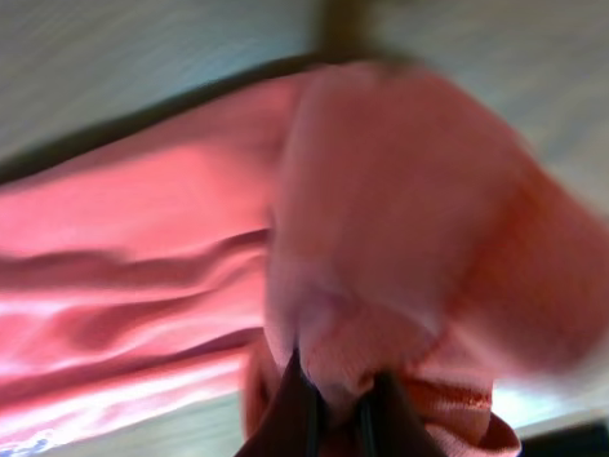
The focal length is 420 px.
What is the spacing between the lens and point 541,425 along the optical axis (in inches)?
9.66

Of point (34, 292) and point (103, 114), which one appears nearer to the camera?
point (103, 114)

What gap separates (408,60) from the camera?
0.402 ft

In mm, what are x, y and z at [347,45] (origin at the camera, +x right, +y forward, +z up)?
(13, 121, 53)

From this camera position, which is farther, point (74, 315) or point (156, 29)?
point (74, 315)

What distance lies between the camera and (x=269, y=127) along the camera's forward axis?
0.424ft

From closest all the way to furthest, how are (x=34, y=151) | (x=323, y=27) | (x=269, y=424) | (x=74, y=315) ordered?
(x=269, y=424)
(x=323, y=27)
(x=34, y=151)
(x=74, y=315)

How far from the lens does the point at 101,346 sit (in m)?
0.177

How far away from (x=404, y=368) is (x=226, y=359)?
123mm

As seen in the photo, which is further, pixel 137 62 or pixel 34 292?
pixel 34 292

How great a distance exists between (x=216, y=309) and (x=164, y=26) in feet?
0.335

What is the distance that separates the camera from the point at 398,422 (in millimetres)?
60

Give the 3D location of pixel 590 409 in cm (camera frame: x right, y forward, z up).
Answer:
(17.1, 23.5, -10.9)

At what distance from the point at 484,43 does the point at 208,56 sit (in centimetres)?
8.1

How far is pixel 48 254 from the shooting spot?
156 mm

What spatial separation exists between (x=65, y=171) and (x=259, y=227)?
0.066m

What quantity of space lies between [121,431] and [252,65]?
225 mm

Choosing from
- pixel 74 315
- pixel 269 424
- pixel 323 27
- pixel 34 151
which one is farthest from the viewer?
pixel 74 315

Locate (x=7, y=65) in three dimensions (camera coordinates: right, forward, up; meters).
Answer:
(-0.087, 0.130, 0.048)

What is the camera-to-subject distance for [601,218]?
6.03 inches

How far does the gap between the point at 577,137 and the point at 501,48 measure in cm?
4.4

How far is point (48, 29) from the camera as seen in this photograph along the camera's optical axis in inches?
4.84

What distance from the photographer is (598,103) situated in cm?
12.7
